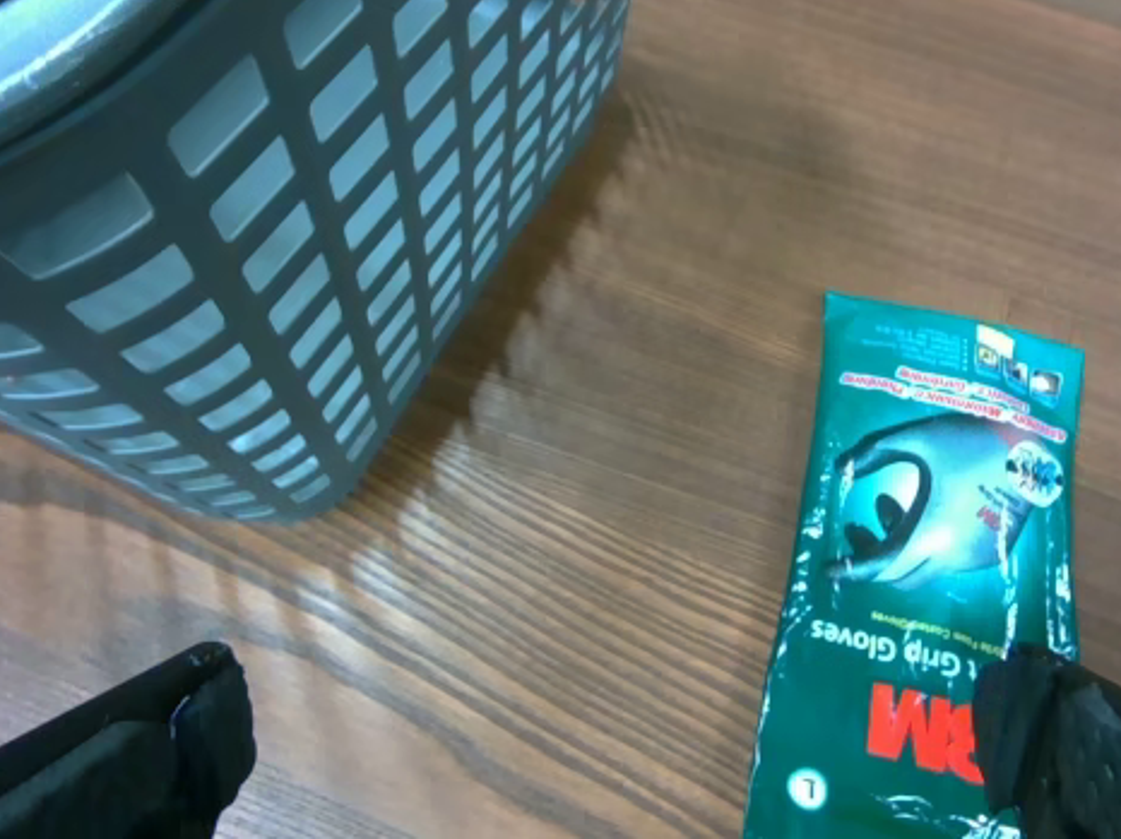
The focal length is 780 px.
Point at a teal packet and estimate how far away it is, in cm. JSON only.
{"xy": [929, 570], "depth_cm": 35.5}
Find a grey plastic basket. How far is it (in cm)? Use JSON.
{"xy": [176, 270], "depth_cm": 17.1}
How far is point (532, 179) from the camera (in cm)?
38.8
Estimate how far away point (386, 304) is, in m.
0.281
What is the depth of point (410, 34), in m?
0.212
